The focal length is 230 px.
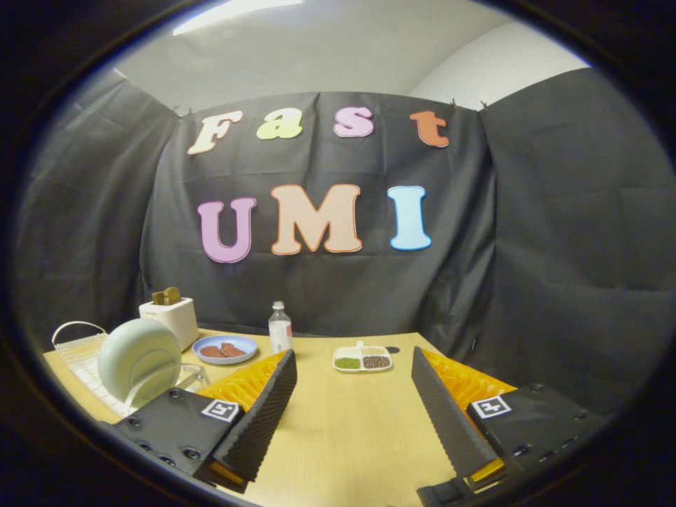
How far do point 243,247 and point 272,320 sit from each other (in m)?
0.47

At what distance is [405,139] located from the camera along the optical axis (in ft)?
3.08

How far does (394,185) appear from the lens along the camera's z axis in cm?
92.6

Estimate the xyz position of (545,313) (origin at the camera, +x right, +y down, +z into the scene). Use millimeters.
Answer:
(701, 227, 519)

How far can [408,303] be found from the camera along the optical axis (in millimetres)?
836

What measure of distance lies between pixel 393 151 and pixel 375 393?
3.413 feet

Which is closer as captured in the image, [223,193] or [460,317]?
[460,317]

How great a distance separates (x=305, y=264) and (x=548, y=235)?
946 mm

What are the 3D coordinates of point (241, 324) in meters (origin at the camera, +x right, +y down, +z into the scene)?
(-0.433, 0.352, 0.917)

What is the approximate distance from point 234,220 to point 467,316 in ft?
3.52

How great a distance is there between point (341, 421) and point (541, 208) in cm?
97.2

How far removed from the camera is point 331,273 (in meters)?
0.90

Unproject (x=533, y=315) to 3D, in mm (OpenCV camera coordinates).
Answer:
(686, 246, 568)

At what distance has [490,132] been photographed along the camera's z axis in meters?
0.84

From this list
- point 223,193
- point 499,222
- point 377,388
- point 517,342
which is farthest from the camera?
point 223,193

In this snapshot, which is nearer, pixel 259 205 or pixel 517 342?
pixel 517 342

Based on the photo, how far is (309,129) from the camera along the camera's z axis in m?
0.96

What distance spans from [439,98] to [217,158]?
5.186ft

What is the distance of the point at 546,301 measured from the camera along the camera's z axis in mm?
525

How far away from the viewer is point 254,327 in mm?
914

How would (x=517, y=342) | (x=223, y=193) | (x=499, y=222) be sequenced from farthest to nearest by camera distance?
(x=223, y=193), (x=499, y=222), (x=517, y=342)

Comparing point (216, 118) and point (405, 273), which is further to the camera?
point (216, 118)

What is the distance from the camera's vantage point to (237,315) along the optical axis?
917 mm
